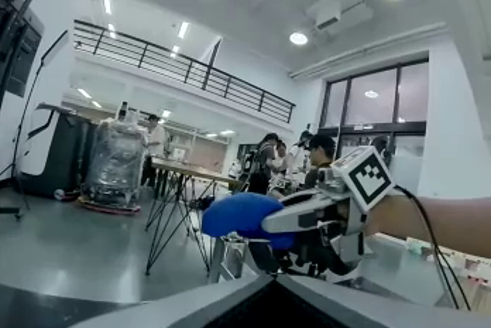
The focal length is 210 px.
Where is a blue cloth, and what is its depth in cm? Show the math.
Location: (240, 214)
Endpoints: (247, 237), (255, 194)
Size in pixels = √((255 - 247)² + (237 - 194)²) = 44 px
Actual size ≈ 6.2 cm
Depth = focal length × actual size / size in pixels = 210 × 6.2 / 44 = 29.6 cm
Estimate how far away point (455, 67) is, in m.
3.322
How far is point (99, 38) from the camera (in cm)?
396.3
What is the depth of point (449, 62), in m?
3.413
